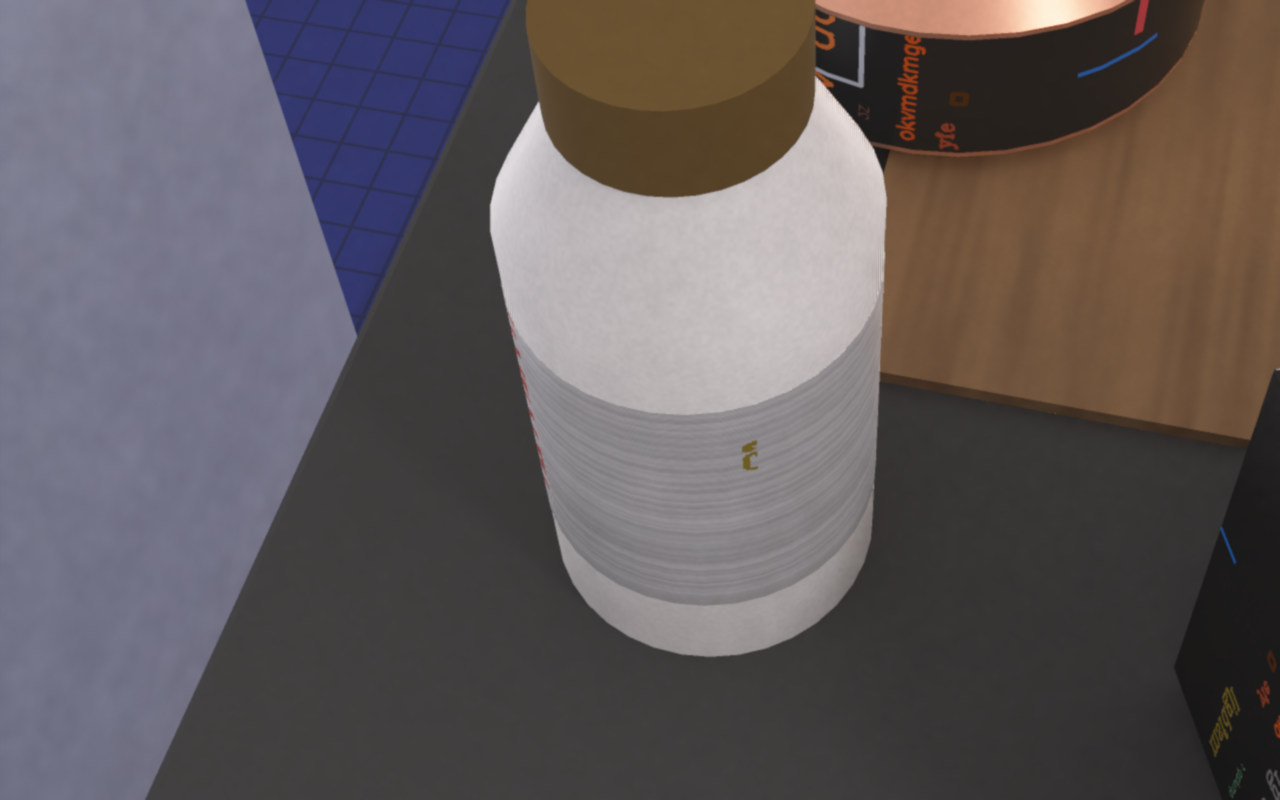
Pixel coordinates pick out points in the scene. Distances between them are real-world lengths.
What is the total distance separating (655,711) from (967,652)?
0.04m

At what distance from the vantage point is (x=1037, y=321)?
0.958 feet

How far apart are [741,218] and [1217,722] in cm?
9.5

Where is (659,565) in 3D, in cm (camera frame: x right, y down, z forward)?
(0.3, 2.2, 24.7)

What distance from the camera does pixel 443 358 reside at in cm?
30.0

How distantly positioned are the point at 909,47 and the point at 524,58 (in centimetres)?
7.8

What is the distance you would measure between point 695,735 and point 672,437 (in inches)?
2.24

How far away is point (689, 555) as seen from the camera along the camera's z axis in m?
0.24

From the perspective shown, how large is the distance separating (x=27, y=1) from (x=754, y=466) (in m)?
0.66

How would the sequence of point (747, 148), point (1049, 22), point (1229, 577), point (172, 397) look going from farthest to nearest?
point (172, 397)
point (1049, 22)
point (1229, 577)
point (747, 148)

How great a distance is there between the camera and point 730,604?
0.25 metres

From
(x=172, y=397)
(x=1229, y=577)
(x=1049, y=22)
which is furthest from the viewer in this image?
(x=172, y=397)

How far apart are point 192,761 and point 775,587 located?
0.08 m

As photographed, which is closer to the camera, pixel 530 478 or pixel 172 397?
pixel 530 478

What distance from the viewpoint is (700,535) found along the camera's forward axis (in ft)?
0.78

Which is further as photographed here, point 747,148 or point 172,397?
point 172,397

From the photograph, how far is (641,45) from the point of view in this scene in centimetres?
19.3

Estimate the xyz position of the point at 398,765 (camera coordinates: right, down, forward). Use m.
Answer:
(-0.033, 0.050, 0.261)

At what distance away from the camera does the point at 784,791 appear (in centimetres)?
25.4

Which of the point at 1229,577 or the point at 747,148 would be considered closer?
the point at 747,148

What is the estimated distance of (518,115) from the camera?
32.8 cm

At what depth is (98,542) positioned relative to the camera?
3.120ft

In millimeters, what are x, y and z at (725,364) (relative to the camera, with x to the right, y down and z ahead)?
(9, -4, 210)
